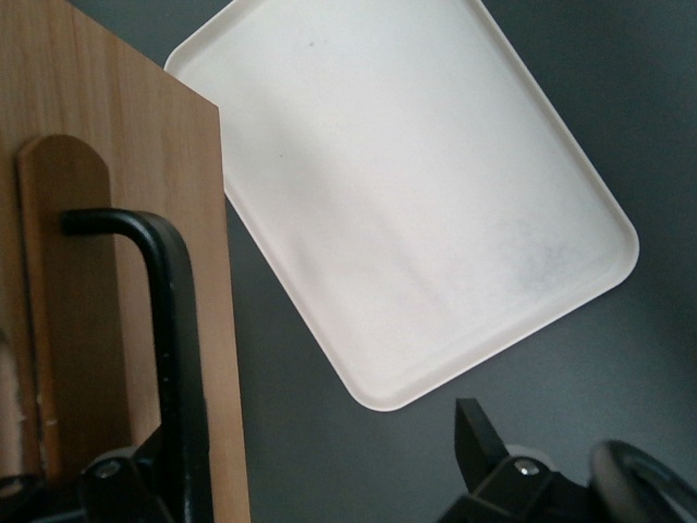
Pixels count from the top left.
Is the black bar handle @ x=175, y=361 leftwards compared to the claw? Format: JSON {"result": true}
